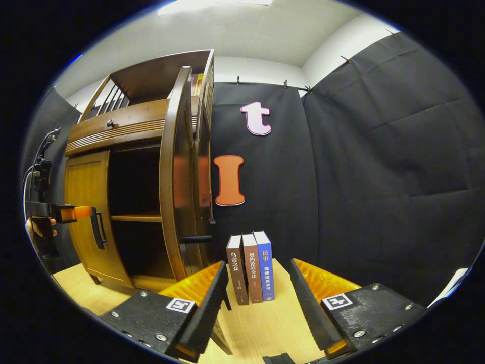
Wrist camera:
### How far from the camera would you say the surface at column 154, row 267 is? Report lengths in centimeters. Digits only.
57.4

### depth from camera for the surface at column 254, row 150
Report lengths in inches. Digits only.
39.9

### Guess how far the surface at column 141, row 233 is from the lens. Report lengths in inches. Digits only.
30.3

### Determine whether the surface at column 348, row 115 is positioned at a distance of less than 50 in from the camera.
yes

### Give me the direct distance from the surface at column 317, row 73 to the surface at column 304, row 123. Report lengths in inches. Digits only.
56.6

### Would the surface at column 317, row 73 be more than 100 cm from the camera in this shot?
yes

